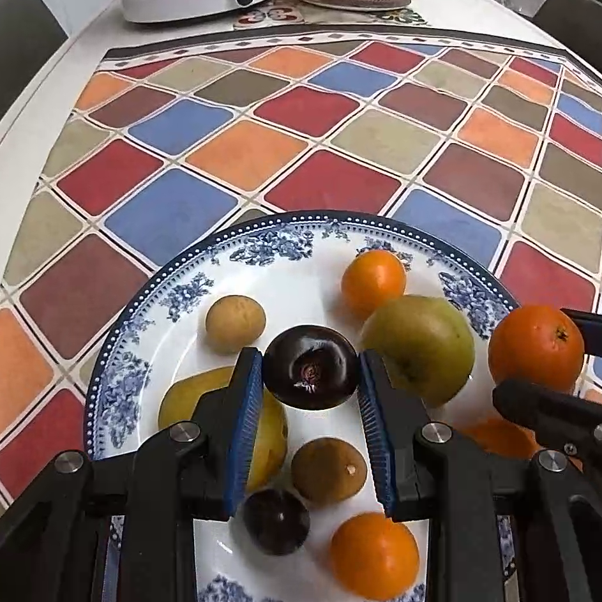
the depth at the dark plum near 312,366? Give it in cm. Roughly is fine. Approximately 11 centimeters.
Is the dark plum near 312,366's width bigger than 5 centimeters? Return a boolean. False
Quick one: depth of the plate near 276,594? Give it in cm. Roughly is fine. Approximately 11 centimeters.
